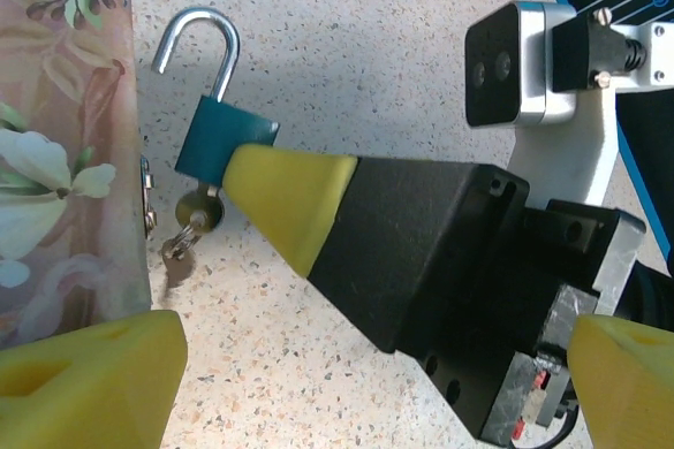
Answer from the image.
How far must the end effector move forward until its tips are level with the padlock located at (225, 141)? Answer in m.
0.051 meters or so.

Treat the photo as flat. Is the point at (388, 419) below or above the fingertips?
In the photo, the point at (388, 419) is below the fingertips.

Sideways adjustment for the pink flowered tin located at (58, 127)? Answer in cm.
Estimate: 7.1 centimeters to the left.

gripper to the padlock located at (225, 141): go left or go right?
My answer: left.

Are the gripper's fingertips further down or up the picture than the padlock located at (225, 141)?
In the picture, the gripper's fingertips appear further down.

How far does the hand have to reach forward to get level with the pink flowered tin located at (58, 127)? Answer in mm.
Something like 24 millimeters.

